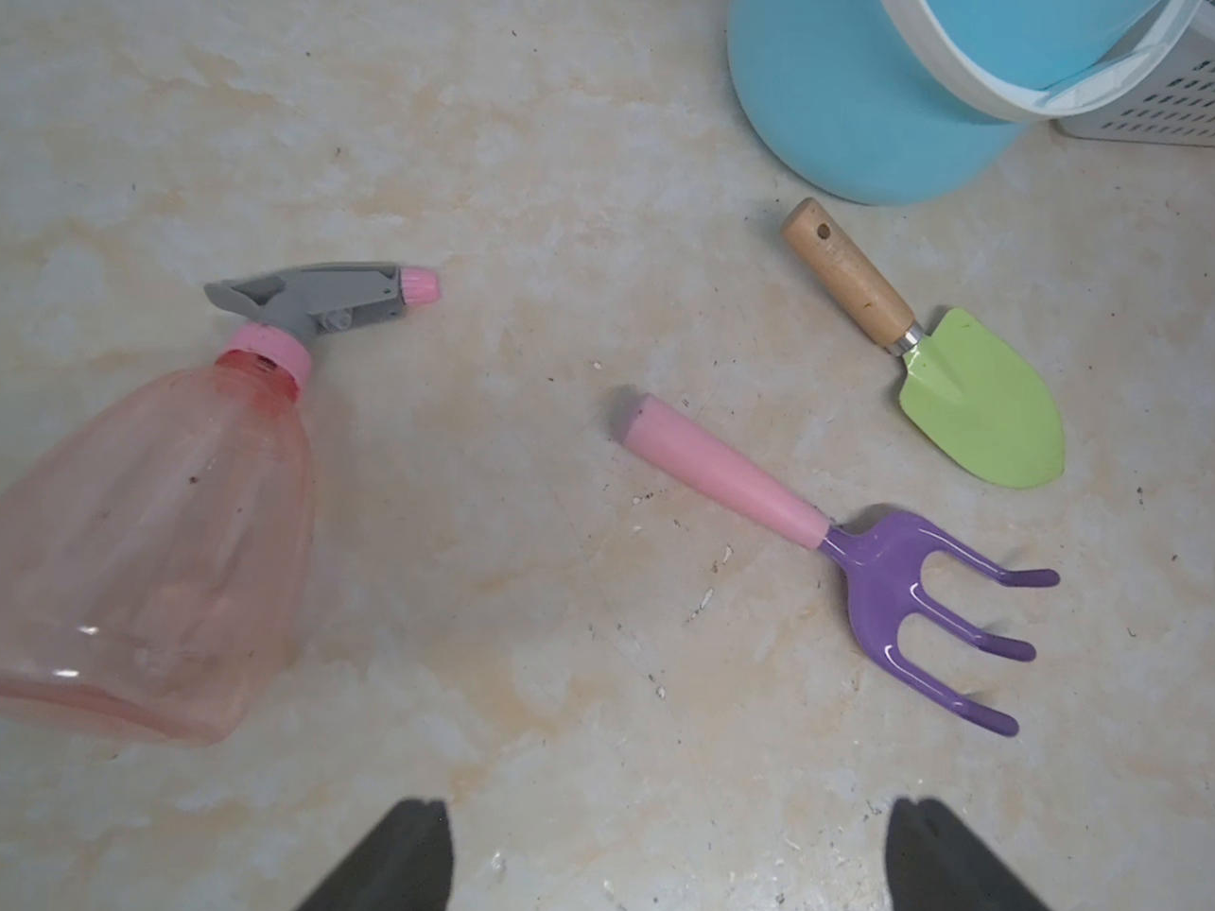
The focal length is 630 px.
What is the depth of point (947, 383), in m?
0.33
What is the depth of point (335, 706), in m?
0.24
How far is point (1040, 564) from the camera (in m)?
0.32
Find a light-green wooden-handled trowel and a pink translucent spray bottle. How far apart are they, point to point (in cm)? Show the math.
Light-green wooden-handled trowel: at (979, 402), depth ≈ 32.9 cm
Pink translucent spray bottle: at (109, 602), depth ≈ 17.2 cm
Offset across the image ≈ 32.4 cm
Depth offset = 32.9 - 17.2 = 15.7 cm
Straight-line distance = √(offset across the image² + depth offset²) = √(32.4² + 15.7²) = 36.0 cm
